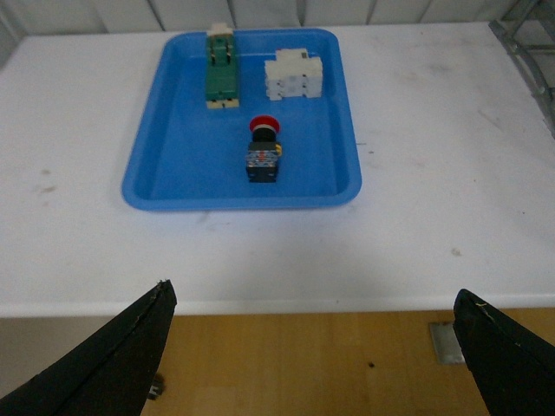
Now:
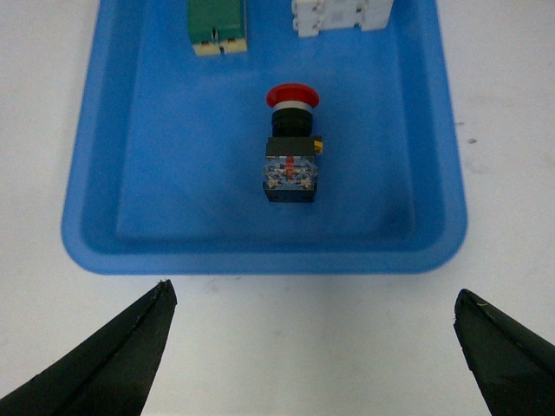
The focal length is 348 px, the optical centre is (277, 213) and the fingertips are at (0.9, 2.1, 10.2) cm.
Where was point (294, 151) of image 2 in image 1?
[264, 148]
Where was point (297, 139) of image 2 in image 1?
[266, 143]
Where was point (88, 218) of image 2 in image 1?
[138, 182]
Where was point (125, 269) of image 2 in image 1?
[159, 206]
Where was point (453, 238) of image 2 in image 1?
[354, 187]
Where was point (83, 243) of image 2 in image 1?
[134, 194]
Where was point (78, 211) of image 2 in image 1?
[133, 176]
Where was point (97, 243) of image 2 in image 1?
[142, 195]
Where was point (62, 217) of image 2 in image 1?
[123, 179]
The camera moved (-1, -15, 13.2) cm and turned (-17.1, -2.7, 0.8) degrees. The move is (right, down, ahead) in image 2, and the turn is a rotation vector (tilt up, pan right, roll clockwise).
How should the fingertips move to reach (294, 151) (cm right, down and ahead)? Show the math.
Same point in image 1: (264, 148)
Lens distortion: small
Corrected for the turn = (264, 148) rotated by (17.1, 2.7, -0.8) degrees = (278, 31)
Disparity in y = 31 - 151 = -120 px
Pixels from centre = 31 - 213 = -182 px
Depth = (focal length × move down - pixels from centre × move ahead) / disparity = (348 × (-15) - (-182) × 13.2) / (-120) = (-5220 - (-2402.4)) / (-120) = -2817.6 / (-120) = 23.5 cm
Right of the camera = (x - centre x) × depth / focal length = (294 - 277) × 23.5 / 348 = 1.1 cm
Down from the camera = (y - centre y) × depth / focal length = (151 - 213) × 23.5 / 348 = -4.2 cm
Offset = (right, down, depth) - fingertips = (1.1, -4.2, 23.5) - (0.9, 2.1, 10.2) = (0.2, -6.3, 13.3) cm
Between the fingers? no
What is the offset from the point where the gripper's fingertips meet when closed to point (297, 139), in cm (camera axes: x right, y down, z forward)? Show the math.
Same point in image 1: (266, 143)
Lens distortion: small
Corrected for the turn = (266, 143) rotated by (17.1, 2.7, -0.8) degrees = (280, 24)
Disparity in y = 24 - 139 = -115 px
Pixels from centre = 24 - 213 = -189 px
Depth = (focal length × move down - pixels from centre × move ahead) / disparity = (348 × (-15) - (-189) × 13.2) / (-115) = (-5220 - (-2494.8)) / (-115) = -2725.2 / (-115) = 23.7 cm
Right of the camera = (x - centre x) × depth / focal length = (297 - 277) × 23.7 / 348 = 1.4 cm
Down from the camera = (y - centre y) × depth / focal length = (139 - 213) × 23.7 / 348 = -5.0 cm
Offset = (right, down, depth) - fingertips = (1.4, -5.0, 23.7) - (0.9, 2.1, 10.2) = (0.5, -7.1, 13.5) cm
Between the fingers? no
